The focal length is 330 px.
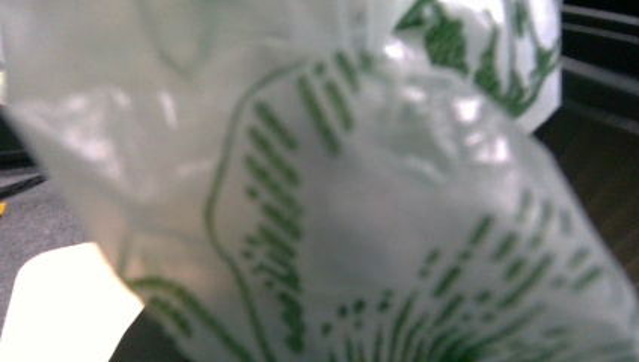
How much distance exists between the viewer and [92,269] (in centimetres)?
33.0

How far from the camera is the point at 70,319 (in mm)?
289

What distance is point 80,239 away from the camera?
1090 mm

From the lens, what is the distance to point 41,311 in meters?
0.291

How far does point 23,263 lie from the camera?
99.8 cm

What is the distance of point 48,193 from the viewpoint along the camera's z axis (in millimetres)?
1223

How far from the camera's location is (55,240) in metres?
1.074

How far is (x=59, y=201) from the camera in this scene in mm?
1201

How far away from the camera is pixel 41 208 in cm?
116.6
